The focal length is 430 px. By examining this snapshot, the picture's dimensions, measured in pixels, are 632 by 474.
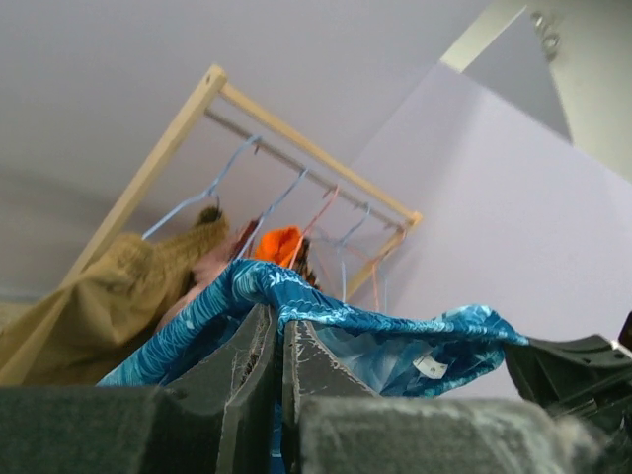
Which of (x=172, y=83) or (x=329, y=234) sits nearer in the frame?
(x=172, y=83)

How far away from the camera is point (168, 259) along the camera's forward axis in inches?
22.99

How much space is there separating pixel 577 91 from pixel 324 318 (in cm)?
235.6

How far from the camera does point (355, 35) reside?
864mm

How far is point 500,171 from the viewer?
3.027 ft

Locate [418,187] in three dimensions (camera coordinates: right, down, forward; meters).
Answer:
(0.241, -0.118, 1.012)

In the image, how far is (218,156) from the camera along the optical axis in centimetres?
86.5

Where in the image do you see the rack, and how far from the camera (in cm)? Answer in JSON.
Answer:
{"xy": [166, 153], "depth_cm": 48.9}

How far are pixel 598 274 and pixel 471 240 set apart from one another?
238 millimetres

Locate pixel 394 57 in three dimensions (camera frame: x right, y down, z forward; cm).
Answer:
(17.7, -40.5, 96.6)

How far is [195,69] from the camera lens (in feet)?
2.370

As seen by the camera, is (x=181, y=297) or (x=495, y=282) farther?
(x=495, y=282)

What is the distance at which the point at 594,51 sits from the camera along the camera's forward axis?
6.655 ft

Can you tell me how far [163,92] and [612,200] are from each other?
0.845 metres

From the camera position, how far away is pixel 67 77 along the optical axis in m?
0.621

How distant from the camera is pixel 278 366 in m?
0.095

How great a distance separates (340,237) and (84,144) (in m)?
0.597

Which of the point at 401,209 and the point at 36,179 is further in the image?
the point at 401,209
